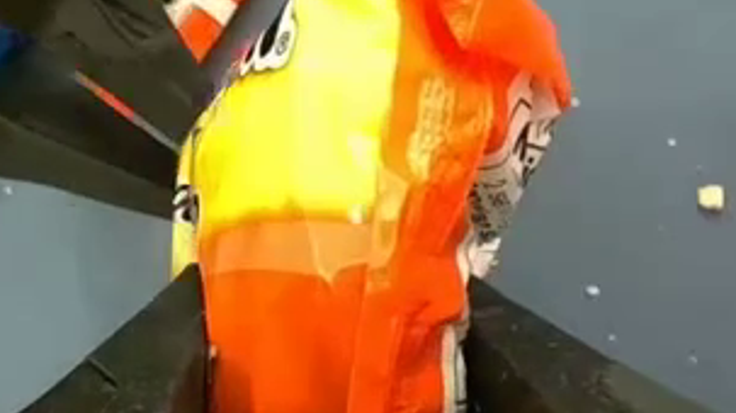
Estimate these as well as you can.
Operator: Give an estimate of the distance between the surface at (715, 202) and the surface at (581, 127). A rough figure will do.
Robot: Estimated: 31 millimeters.
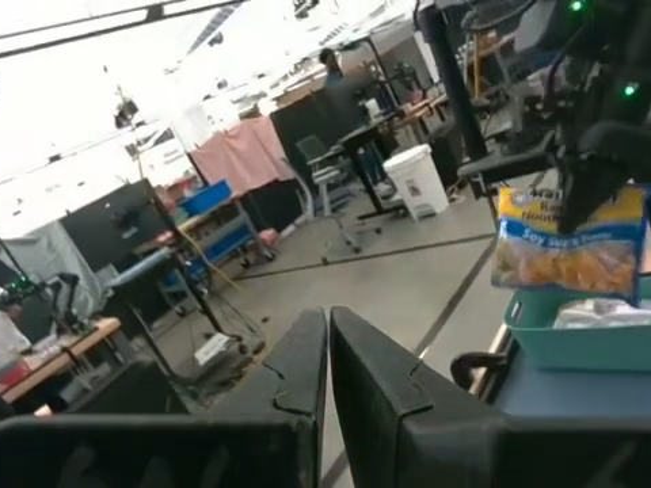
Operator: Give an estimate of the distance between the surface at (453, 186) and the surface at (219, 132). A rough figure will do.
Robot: Estimated: 2738 millimeters.
